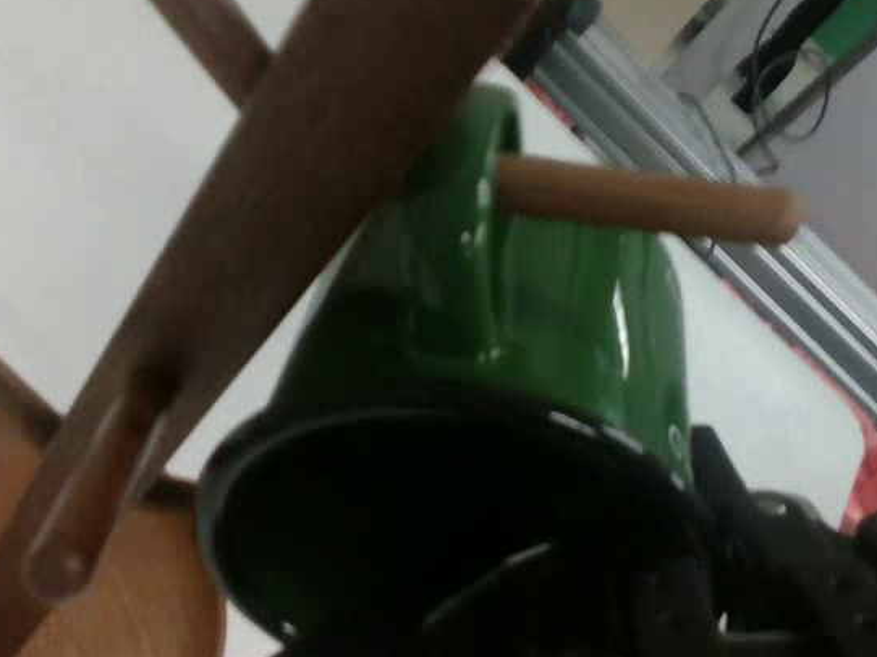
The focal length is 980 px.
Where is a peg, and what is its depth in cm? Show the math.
Position in the image: (646, 203)
Endpoints: (501, 183), (802, 221)
Apparent size = √((802 - 501)² + (221 - 183)²) = 303 px
Physical size ≈ 4.2 cm
Distance from the camera = focal length × physical size / apparent size = 980 × 4.2 / 303 = 13.6 cm
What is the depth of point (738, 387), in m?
0.636
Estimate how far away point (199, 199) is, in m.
0.150
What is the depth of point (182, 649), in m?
0.351
